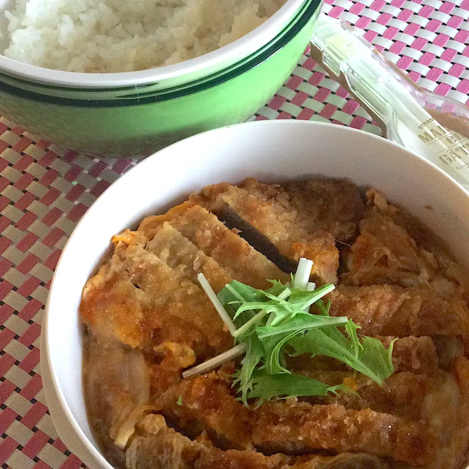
Question: How broad is the green herb garnish @ x=291, y=336?
[a] 4 inches
[b] 1 inch
[c] 9 inches
[d] 2 inches
Answer: d

Question: Need depth of the breaded pork cutlet slice @ x=340, y=432 from the camera.
[a] 10 inches
[b] 1 inch
[c] 5 inches
[d] 2 inches
Answer: a

